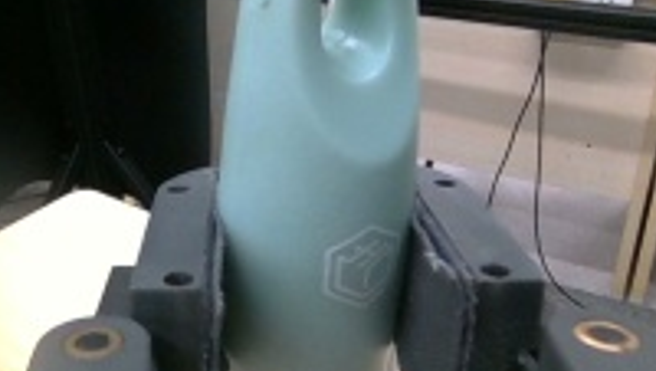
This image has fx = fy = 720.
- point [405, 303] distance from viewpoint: 3.8 in
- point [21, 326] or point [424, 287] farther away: Point [21, 326]
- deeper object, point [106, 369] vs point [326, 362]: Point [326, 362]
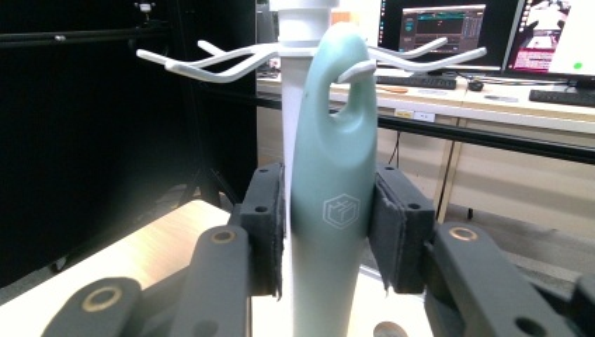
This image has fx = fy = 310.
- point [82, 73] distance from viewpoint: 49.2 in
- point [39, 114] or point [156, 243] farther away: Point [39, 114]
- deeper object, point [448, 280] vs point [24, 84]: Point [24, 84]
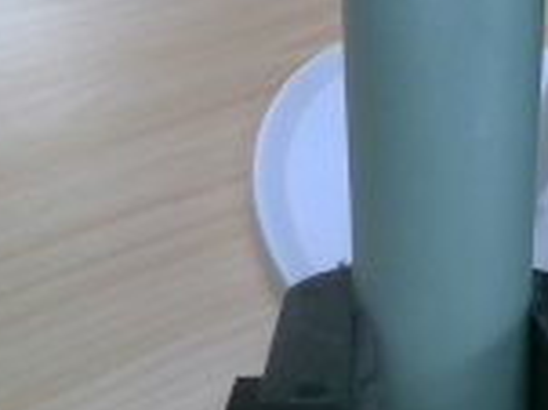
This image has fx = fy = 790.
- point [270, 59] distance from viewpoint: 14.1 in
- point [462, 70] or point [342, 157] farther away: Point [342, 157]
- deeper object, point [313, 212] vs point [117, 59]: Point [117, 59]
